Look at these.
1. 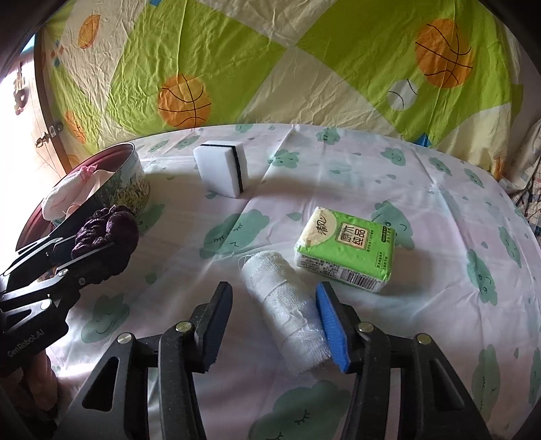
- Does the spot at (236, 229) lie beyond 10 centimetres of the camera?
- yes
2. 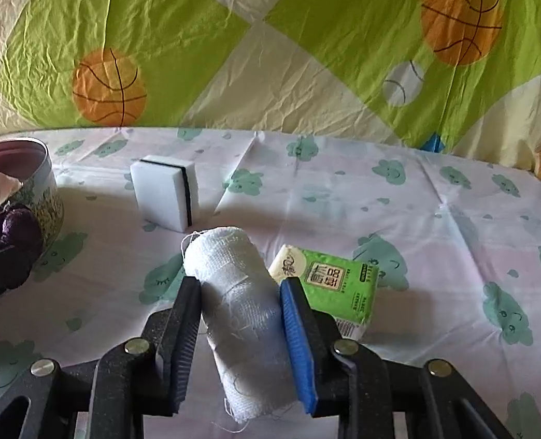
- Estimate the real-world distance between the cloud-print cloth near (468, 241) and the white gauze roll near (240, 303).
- 25.0 centimetres
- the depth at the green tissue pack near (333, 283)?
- 18.5 centimetres
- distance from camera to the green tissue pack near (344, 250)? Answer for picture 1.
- 13.0 centimetres
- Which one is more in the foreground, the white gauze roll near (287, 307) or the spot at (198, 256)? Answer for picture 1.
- the white gauze roll near (287, 307)
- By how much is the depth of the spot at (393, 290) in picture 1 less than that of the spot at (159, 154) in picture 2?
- 27.6 centimetres
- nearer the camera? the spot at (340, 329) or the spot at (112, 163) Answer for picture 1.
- the spot at (340, 329)
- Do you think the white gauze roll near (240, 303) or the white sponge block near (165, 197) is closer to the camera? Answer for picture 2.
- the white gauze roll
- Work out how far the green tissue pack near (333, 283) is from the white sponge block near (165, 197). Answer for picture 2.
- 15.0 centimetres
